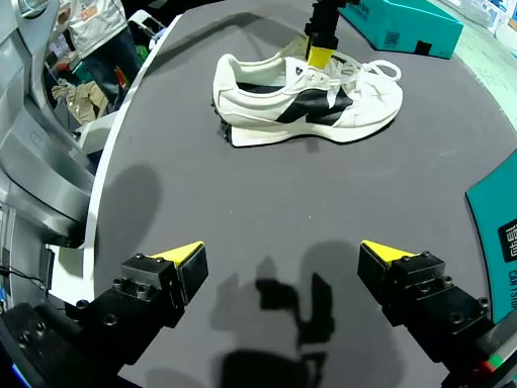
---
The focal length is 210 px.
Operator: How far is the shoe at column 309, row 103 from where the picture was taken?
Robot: Roughly 244 mm.
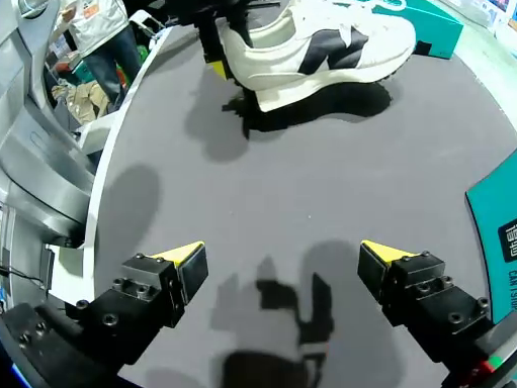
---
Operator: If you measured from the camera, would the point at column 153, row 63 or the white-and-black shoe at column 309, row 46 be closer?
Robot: The white-and-black shoe at column 309, row 46.
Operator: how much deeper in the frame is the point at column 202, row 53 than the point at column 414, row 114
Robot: Roughly 166 mm.
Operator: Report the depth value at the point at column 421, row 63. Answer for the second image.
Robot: Roughly 348 mm.
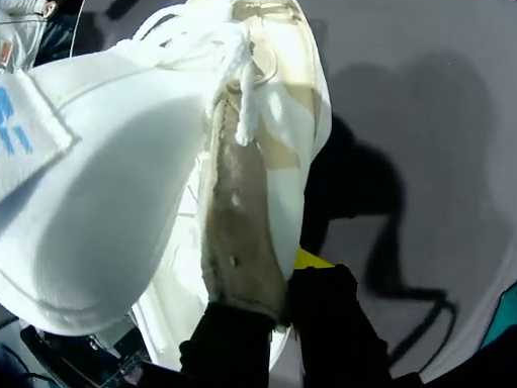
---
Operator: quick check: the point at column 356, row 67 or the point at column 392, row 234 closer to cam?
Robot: The point at column 356, row 67.
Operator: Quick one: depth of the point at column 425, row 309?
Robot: Roughly 154 mm.
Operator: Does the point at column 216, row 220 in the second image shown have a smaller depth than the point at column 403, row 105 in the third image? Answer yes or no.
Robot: No.
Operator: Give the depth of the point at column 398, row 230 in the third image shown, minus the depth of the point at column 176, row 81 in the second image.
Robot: -268 mm.
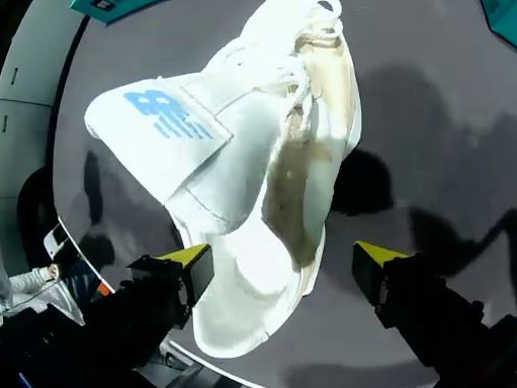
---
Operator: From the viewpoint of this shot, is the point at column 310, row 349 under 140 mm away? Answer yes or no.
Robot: No.
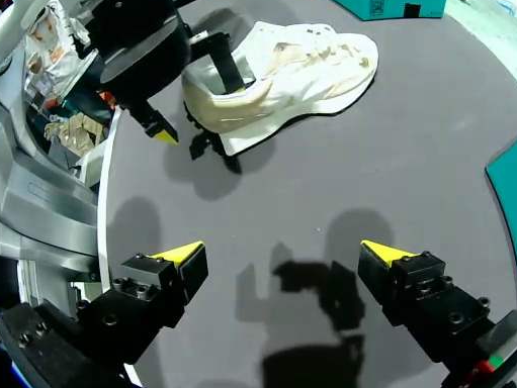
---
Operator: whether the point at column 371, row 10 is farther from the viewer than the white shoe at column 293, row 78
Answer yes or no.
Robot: Yes.
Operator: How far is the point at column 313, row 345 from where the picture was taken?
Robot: Roughly 187 mm.
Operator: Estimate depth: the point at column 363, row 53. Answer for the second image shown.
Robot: Roughly 206 mm.
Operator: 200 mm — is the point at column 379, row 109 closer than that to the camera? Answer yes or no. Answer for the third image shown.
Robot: Yes.
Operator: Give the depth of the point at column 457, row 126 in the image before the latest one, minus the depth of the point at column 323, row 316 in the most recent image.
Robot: -70 mm.
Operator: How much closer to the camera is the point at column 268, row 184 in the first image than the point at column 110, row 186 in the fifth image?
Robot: 71 mm.
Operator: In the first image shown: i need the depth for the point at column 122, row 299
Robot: Roughly 60 mm.
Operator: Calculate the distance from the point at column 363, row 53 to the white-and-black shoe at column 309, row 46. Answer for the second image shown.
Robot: Roughly 72 mm.
